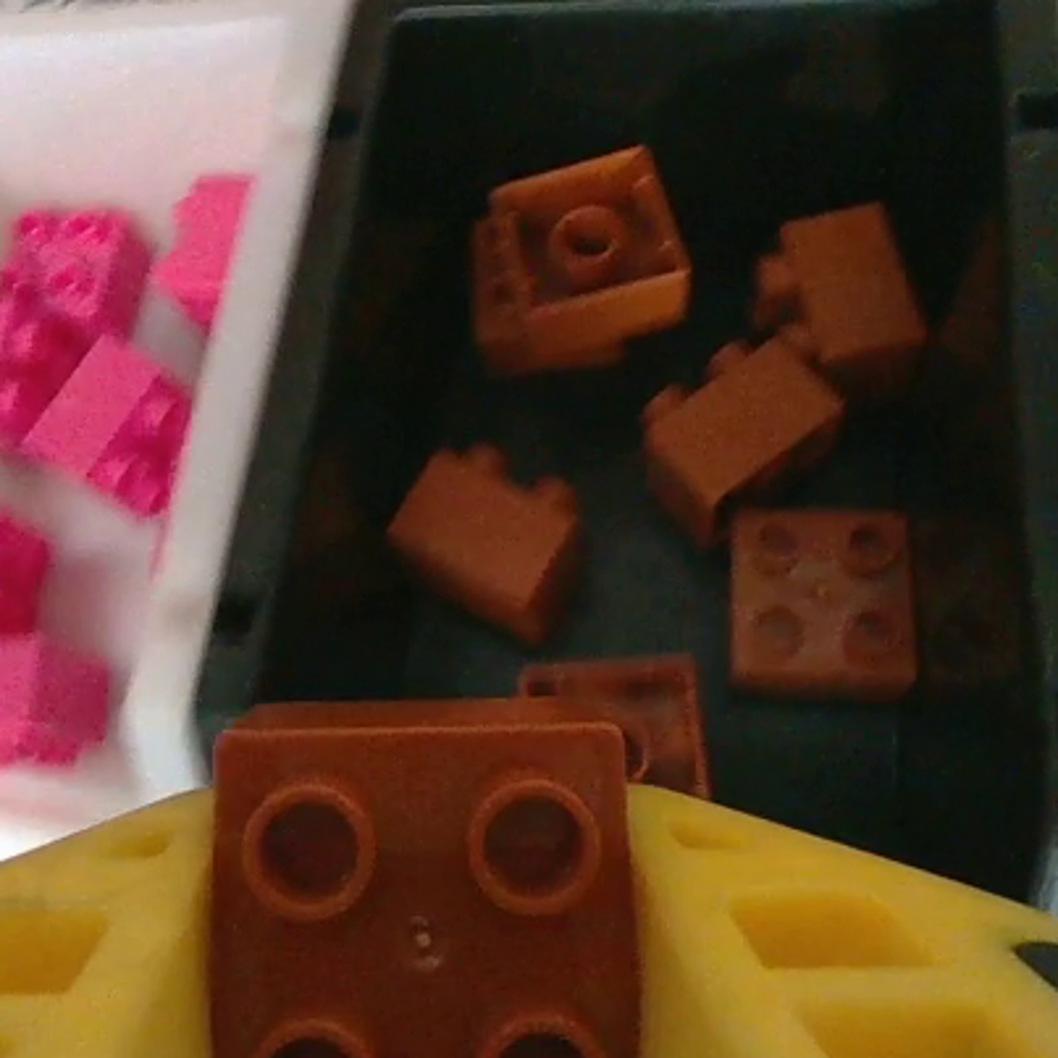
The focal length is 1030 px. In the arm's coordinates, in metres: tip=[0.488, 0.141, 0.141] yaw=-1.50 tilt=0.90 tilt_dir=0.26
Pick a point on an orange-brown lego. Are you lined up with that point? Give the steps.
Orange-brown lego: at (426, 901)
Spot straight below the gripper: (422, 841)
Gap right in the image ≈ 0.004 m
Gap up in the image ≈ -0.005 m
Image right, in the arm's axes = (cos(yaw), sin(yaw)) = (cos(-1.50), sin(-1.50)) = (0.071, -0.997)
Image up, in the arm's axes = (-sin(yaw), cos(yaw)) = (0.997, 0.071)
Move = gap right · image right + gap up · image up = 0.004 · (0.071, -0.997) + (-0.005) · (0.997, 0.071) = (-0.005, -0.004) m
New position = tip + move = (0.488, 0.141) + (-0.005, -0.004) = (0.483, 0.137) m
Length of the move = √((-0.005)² + (-0.004)²) = 0.006 m
Lined up (within 0.02 m)? 0.006 < 0.02, so yes
